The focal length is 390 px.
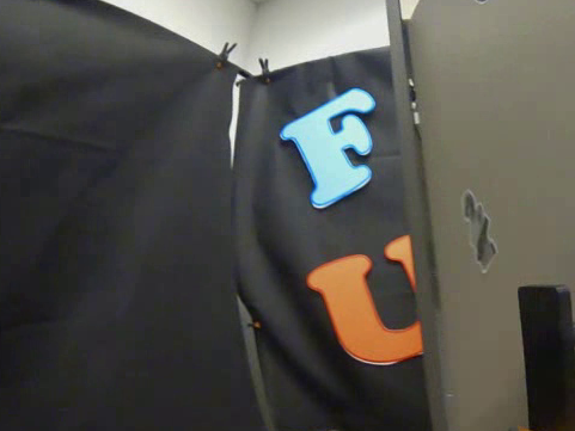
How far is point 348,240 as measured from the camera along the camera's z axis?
3.156ft

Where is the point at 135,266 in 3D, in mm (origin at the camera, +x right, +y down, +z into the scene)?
(-341, 108, 788)

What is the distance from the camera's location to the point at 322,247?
98.8 cm

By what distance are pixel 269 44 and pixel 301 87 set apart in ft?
2.565

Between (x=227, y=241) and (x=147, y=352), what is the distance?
40.1 cm

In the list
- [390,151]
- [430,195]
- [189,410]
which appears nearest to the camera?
[430,195]

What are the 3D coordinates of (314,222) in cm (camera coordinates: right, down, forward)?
(7.3, 2.2, 101.4)

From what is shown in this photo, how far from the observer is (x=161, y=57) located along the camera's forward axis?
89.6cm

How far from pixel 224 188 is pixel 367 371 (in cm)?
67.3

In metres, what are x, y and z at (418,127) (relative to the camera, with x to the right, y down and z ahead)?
(0.124, -0.103, 0.356)

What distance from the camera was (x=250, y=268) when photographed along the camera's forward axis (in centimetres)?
105.1

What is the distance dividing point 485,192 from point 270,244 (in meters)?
0.865

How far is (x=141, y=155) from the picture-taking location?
33.44 inches

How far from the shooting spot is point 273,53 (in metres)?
1.687

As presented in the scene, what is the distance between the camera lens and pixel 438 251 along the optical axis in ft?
1.057

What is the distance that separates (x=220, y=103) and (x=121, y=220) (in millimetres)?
505

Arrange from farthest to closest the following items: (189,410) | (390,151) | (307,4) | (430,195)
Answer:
(307,4) → (390,151) → (189,410) → (430,195)

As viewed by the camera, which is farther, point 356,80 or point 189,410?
point 356,80

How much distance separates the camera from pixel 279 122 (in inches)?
45.42

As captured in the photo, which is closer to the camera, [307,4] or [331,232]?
[331,232]

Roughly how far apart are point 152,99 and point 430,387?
90.8cm

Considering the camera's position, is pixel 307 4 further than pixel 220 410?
Yes

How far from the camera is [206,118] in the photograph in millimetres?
1040
